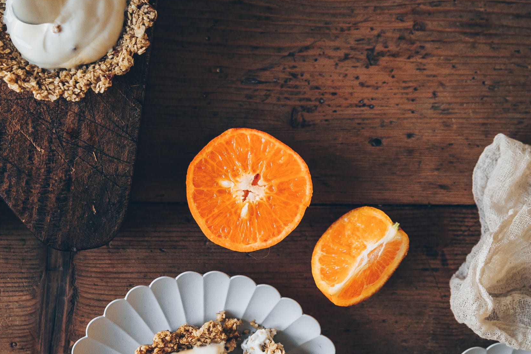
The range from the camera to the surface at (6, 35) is 16.3 inches.
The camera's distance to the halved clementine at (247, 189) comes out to 16.8 inches.
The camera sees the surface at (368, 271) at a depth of 17.0 inches.
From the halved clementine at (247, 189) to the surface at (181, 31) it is 3.8 inches.
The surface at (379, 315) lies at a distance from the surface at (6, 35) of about 9.8 inches.
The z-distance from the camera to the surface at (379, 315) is 18.1 inches.
